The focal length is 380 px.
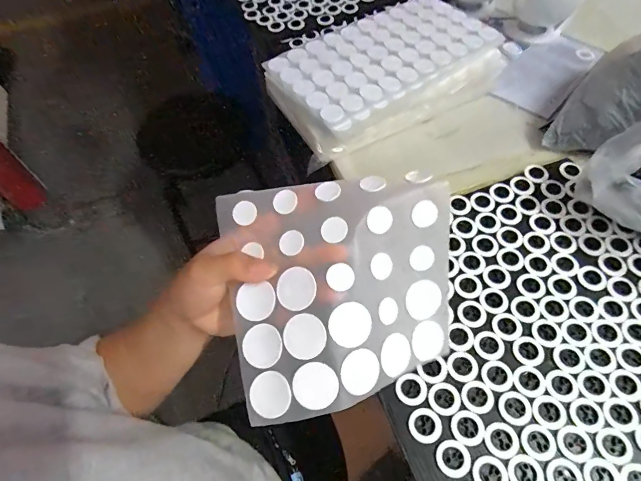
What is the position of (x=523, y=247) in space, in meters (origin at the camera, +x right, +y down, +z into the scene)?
(0.226, 0.009, 0.419)

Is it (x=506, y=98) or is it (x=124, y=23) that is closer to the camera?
(x=124, y=23)

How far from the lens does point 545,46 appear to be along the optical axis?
623 mm

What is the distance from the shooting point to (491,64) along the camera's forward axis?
54.4 cm

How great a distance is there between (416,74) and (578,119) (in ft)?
0.682

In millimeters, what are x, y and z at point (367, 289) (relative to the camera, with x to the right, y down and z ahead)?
(31, 32, 247)

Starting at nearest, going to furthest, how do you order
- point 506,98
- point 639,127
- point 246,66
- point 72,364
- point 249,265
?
1. point 249,265
2. point 72,364
3. point 639,127
4. point 506,98
5. point 246,66

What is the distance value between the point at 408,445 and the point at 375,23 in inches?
21.39

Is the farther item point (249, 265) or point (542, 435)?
point (542, 435)

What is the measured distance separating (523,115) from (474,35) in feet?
0.429

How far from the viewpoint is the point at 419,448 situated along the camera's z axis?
322 millimetres

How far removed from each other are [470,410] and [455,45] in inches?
18.44

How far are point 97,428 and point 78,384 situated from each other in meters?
0.047

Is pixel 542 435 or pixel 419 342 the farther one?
pixel 542 435

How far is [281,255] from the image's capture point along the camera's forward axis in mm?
257

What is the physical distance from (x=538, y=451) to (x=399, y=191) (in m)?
0.258

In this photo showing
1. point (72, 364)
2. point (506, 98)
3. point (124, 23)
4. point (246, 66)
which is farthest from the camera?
point (246, 66)

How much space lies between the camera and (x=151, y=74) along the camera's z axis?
59.6cm

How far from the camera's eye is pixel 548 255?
16.26 inches

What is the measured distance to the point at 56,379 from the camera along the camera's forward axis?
275 millimetres

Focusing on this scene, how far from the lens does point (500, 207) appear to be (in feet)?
1.473

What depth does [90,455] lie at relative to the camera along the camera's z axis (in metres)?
0.235

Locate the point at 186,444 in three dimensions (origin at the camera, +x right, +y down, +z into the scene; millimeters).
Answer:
(-104, 158, 292)
